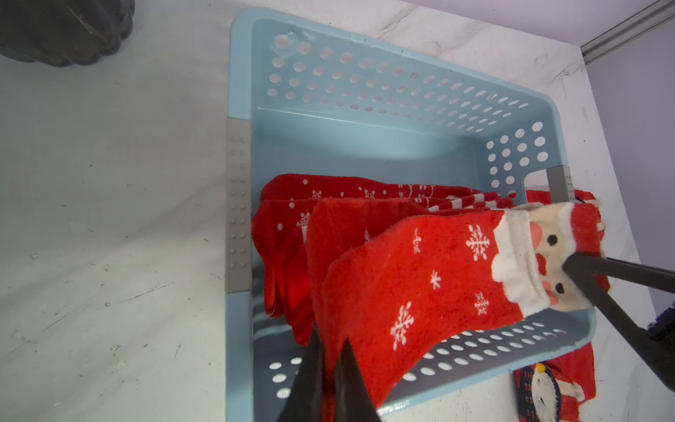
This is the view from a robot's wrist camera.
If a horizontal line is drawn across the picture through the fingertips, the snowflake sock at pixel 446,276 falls above it.
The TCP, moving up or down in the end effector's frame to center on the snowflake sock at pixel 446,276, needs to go 23 millimetres down.
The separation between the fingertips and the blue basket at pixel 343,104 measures 183 millimetres.
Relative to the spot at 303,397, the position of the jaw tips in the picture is higher.
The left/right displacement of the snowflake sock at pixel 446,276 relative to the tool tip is 77 millimetres right.
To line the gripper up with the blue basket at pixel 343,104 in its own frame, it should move 10 millimetres right and 69 millimetres up.
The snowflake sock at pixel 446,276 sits 161 millimetres from the camera.
